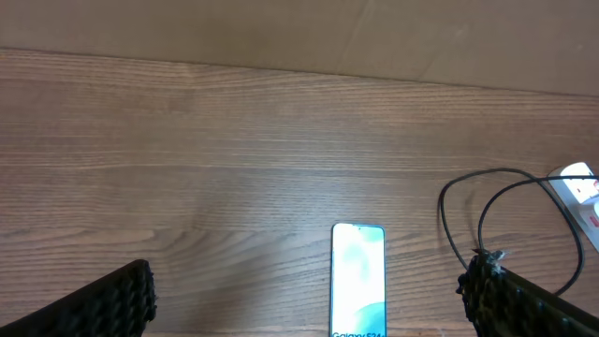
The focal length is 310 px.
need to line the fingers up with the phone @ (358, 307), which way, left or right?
Right.

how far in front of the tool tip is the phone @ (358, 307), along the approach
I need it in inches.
8.3 inches.

